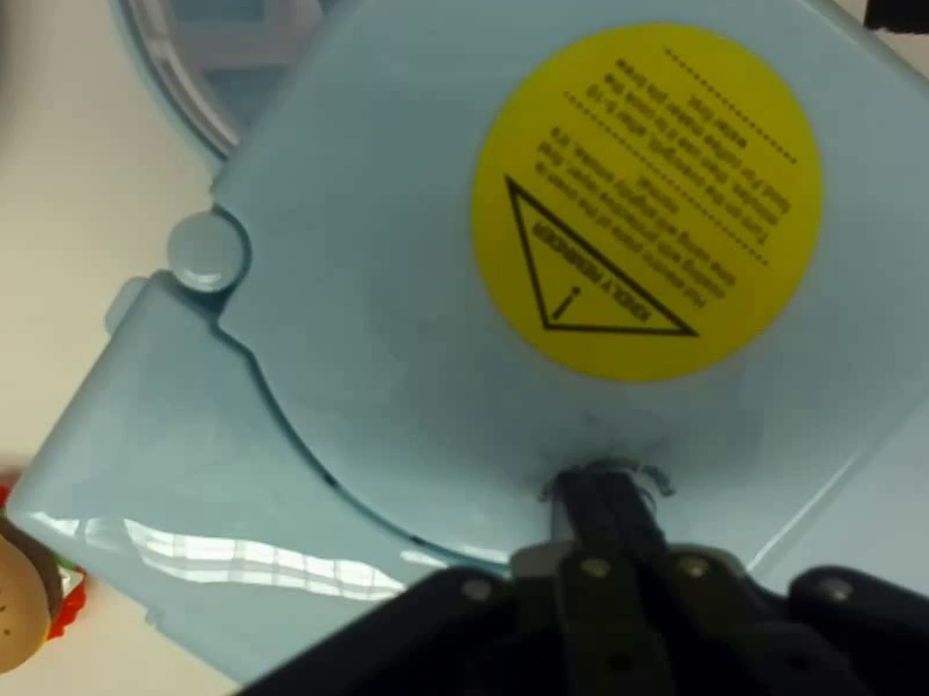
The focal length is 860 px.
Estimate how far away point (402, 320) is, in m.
0.17
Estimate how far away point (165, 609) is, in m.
0.18
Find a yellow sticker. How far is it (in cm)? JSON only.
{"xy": [647, 180], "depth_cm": 16.1}
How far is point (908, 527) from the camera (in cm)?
18.2
